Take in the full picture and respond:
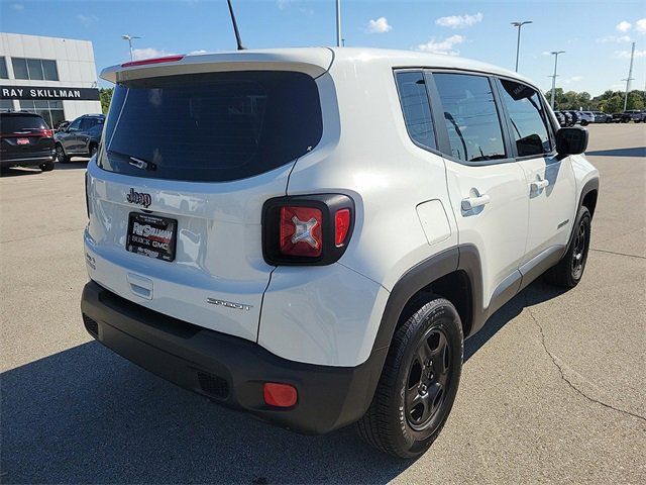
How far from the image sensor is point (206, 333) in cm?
197

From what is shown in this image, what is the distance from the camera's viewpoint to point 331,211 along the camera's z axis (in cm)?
176

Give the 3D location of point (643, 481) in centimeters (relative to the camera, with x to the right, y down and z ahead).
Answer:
(143, 106, 217)

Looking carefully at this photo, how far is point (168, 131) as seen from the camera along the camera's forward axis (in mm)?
2207

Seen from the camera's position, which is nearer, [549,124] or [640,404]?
[640,404]

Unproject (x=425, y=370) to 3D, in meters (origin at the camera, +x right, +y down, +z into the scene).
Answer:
(0.49, 0.61, 2.33)

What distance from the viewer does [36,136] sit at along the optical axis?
14312mm

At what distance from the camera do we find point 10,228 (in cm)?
733

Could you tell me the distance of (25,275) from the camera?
5.09 m

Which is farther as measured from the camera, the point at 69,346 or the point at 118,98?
the point at 69,346

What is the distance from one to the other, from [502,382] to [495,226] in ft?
3.28

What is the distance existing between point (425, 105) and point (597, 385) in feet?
6.55

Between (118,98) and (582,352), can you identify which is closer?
(118,98)

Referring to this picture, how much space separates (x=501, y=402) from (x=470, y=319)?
561 mm

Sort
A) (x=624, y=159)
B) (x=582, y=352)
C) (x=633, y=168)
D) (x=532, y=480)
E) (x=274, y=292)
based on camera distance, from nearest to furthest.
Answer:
(x=274, y=292) → (x=532, y=480) → (x=582, y=352) → (x=633, y=168) → (x=624, y=159)

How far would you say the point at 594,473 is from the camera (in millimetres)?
2225

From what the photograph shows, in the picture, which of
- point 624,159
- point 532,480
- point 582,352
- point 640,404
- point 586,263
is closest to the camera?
point 532,480

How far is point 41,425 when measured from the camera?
2.64 meters

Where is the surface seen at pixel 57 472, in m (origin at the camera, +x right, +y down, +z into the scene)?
(-1.25, 1.08, 2.29)

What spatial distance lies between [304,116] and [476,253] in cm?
119

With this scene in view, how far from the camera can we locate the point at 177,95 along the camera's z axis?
7.24ft

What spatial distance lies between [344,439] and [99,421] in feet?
4.38

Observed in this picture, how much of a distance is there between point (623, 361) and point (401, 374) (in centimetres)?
201
